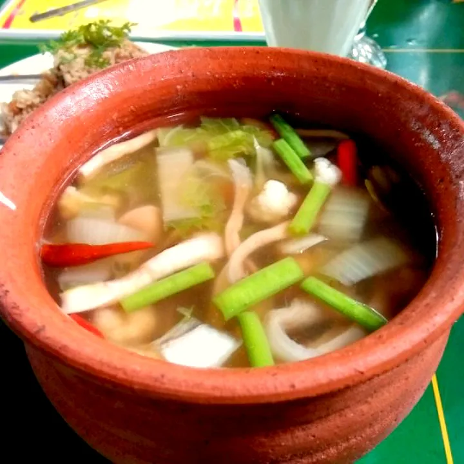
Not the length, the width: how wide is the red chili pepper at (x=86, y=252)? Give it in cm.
About 0.8 cm, judging by the image.
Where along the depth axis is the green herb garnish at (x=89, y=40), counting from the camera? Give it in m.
Estimated at 0.548 m.
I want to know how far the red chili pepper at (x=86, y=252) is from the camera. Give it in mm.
371 mm, roughly.
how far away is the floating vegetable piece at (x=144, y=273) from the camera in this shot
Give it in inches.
About 14.4 in.
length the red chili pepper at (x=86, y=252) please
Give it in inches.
It measures roughly 1.7 in.
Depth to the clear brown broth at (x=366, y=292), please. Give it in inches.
Looks like 14.3 in.
